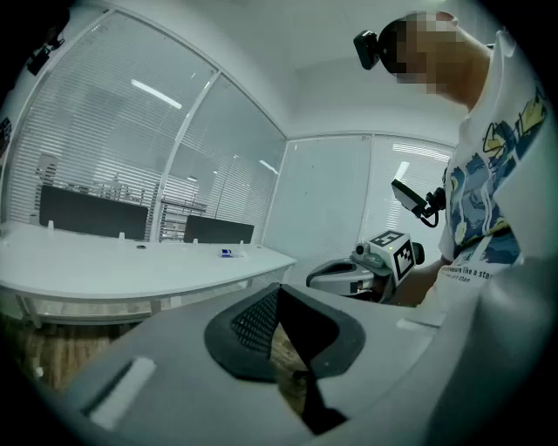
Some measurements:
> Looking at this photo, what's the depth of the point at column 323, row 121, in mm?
1502 millimeters from the camera.
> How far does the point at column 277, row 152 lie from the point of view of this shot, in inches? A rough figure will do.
The point at column 277, row 152 sits about 66 inches away.
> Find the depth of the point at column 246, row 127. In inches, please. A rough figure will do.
47 inches.
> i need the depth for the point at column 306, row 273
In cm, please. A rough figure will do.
The camera is 139 centimeters from the point at column 306, row 273.
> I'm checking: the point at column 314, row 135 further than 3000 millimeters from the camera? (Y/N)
N
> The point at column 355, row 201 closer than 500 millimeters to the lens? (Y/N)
N
